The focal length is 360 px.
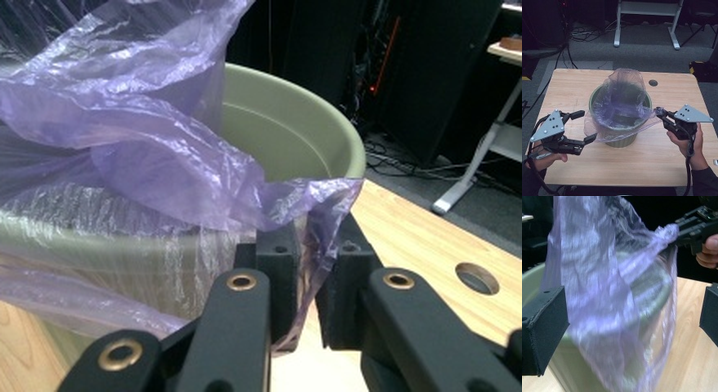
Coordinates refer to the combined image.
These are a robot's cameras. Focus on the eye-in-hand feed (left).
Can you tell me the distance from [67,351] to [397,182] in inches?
70.33

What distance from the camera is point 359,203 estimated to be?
502 millimetres

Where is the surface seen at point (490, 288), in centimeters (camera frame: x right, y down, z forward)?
(26.3, 10.6, 39.9)

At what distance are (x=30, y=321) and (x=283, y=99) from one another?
0.900ft

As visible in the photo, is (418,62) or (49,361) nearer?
(49,361)

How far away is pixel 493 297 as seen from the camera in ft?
1.27

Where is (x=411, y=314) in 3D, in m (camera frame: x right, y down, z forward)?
(0.025, 0.020, 0.059)

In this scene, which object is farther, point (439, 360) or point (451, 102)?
point (451, 102)

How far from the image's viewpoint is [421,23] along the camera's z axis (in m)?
1.68

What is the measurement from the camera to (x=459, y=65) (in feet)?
4.86

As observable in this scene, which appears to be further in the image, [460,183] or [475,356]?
[460,183]

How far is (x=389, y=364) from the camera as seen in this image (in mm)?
66

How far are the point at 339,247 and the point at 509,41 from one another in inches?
62.60

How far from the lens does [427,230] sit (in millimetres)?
470

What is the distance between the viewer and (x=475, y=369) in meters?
0.05

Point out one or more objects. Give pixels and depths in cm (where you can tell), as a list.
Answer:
- bin (291, 132): 26.5 cm
- film (126, 155)

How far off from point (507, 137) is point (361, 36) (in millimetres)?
875

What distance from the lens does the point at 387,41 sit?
6.161 ft
